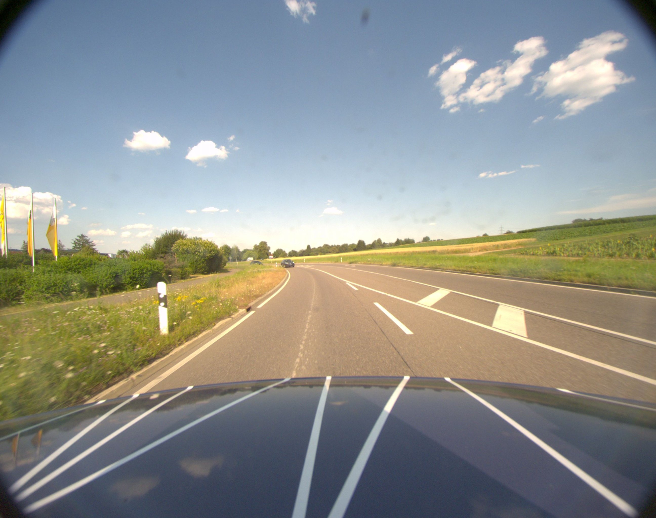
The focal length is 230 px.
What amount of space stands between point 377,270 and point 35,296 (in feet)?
69.1

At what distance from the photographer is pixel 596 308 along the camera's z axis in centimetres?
595

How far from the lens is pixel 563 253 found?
21.5 metres

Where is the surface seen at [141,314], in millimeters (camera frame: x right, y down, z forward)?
(-4656, 1296, 5703)

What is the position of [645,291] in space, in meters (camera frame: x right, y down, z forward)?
(9.07, 0.87, 6.61)

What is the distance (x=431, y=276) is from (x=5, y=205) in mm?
37572

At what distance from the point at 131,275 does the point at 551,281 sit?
20.4 m

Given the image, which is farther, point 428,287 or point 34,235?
point 34,235

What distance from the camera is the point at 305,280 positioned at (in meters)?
17.1

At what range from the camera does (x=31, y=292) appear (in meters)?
9.13

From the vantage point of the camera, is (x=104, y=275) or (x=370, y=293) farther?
(x=104, y=275)

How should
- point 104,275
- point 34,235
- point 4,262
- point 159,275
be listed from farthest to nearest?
point 34,235 → point 4,262 → point 159,275 → point 104,275

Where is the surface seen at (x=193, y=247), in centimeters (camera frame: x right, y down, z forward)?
(-1396, -143, 2364)

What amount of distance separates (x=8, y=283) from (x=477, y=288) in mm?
18716

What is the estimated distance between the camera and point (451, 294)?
891 cm

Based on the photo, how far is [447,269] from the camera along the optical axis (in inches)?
651

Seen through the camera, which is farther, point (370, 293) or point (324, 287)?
point (324, 287)

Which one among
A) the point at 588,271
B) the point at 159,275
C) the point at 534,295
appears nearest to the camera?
the point at 534,295

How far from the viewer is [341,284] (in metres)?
13.4

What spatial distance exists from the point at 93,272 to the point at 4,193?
21097mm

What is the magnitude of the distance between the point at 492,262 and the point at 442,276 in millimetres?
4872

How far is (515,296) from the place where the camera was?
7.80m

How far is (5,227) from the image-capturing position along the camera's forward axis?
2134 cm
